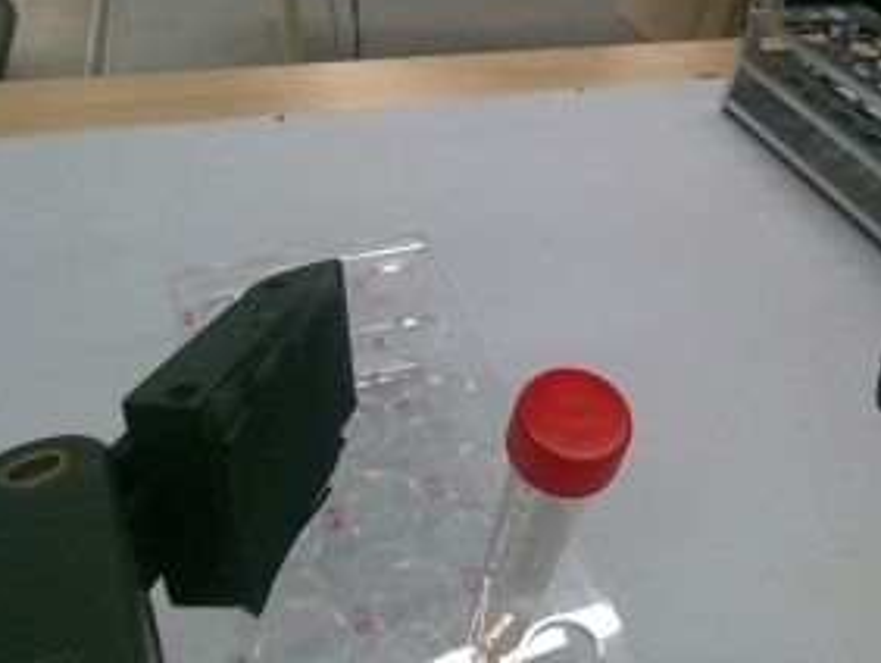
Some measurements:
Do you know how wide the red cap near (567, 436) is? A rough figure will do.
2 centimetres.
i need the depth for the red cap near (567, 436)
A rough figure will do.
11 centimetres.
